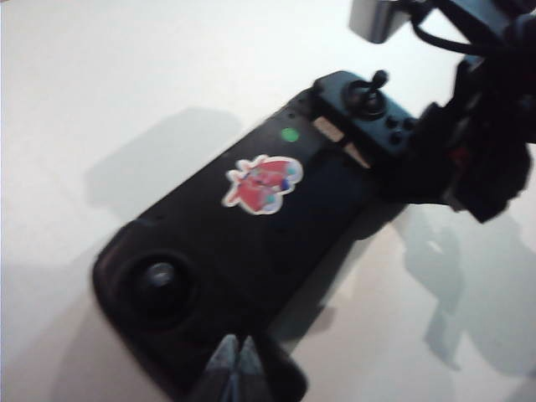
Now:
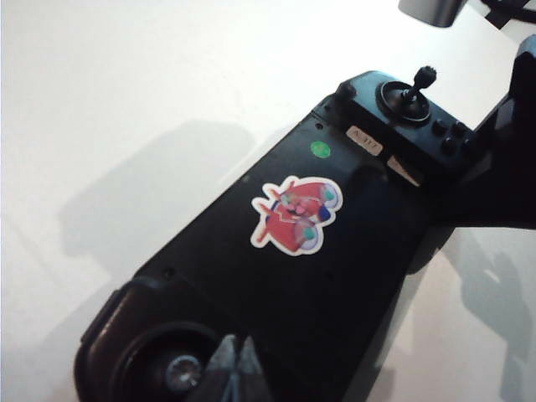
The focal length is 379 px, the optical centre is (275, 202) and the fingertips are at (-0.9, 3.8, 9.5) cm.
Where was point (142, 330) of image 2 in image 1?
[139, 252]
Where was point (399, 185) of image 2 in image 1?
[350, 166]
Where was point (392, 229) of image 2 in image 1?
[339, 200]
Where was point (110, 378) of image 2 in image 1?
[117, 276]
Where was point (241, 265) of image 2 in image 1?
[214, 218]
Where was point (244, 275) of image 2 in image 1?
[215, 225]
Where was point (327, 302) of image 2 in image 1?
[277, 249]
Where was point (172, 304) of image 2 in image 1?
[161, 238]
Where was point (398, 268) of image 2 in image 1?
[337, 230]
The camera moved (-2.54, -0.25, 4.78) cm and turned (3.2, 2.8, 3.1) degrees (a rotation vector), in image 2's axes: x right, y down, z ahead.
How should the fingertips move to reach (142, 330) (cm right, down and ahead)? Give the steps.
Same point in image 1: (139, 252)
Lens distortion: small
With the camera's turn undone = (139, 252) rotated by (-3.2, -2.8, -3.1) degrees = (120, 283)
Disparity in y = 283 - 330 = -47 px
Pixels from centre = 283 - 202 = 81 px
Depth = (focal length · move down - pixels from centre · move ahead) / disparity = (379 · (-0.25) - 81 · 4.78) / (-47) = (-94.75 - 387.18) / (-47) = -481.93 / (-47) = 10.3 cm
Right of the camera = (x - centre x) · depth / focal length = (142 - 275) · 10.3 / 379 = -3.6 cm
Down from the camera = (y - centre y) · depth / focal length = (330 - 202) · 10.3 / 379 = 3.5 cm
Offset = (right, down, depth) - fingertips = (-3.6, 3.5, 10.3) - (-0.9, 3.8, 9.5) = (-2.7, -0.3, 0.8) cm
Between the fingers? maybe
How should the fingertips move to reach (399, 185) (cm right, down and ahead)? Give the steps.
Same point in image 1: (350, 166)
Lens distortion: small
With the camera's turn undone = (350, 166) rotated by (-3.2, -2.8, -3.1) degrees = (329, 184)
Disparity in x = 329 - 399 = -70 px
Pixels from centre = 329 - 275 = 54 px
Depth = (focal length · move right - pixels from centre · move ahead) / disparity = (379 · (-2.54) - 54 · 4.78) / (-70) = (-962.66 - 258.12) / (-70) = -1220.78 / (-70) = 17.4 cm
Right of the camera = (x - centre x) · depth / focal length = (399 - 275) · 17.4 / 379 = 5.7 cm
Down from the camera = (y - centre y) · depth / focal length = (185 - 202) · 17.4 / 379 = -0.8 cm
Offset = (right, down, depth) - fingertips = (5.7, -0.8, 17.4) - (-0.9, 3.8, 9.5) = (6.6, -4.6, 7.9) cm
Between the fingers? no
